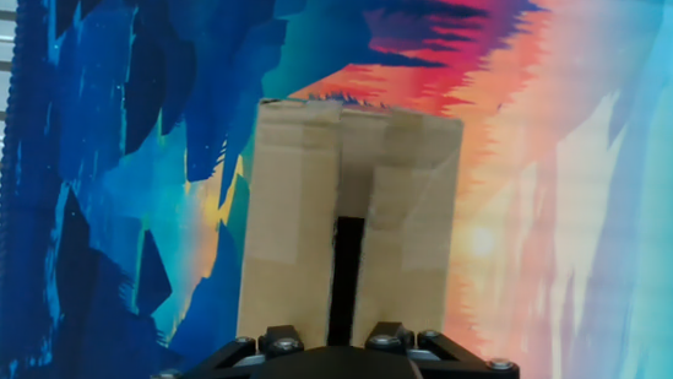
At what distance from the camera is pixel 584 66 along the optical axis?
42.7cm

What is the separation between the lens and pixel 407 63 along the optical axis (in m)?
0.432

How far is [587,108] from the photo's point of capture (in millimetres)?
428

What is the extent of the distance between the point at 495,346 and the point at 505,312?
28mm

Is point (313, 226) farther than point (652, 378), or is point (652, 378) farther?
point (652, 378)

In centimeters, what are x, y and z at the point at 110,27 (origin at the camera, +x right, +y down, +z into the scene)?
(-17.8, -12.8, 44.0)

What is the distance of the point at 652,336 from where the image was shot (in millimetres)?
431

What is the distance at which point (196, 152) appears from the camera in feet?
1.440

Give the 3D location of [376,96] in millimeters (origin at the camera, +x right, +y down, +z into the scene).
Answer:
(32, -73, 433)

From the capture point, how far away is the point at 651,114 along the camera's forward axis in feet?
1.400

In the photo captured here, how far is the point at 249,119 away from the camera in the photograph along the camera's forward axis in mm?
437

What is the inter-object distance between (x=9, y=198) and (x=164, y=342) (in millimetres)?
170

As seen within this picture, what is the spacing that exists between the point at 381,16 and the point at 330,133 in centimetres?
22.7

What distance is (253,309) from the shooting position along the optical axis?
0.244 meters

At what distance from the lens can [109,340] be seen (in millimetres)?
445

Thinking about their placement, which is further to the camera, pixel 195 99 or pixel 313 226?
pixel 195 99

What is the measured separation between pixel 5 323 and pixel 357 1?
38.0cm

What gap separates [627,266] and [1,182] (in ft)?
1.634

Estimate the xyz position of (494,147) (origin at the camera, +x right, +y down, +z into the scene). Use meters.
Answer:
(0.123, -0.032, 0.431)

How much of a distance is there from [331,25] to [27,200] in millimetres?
279
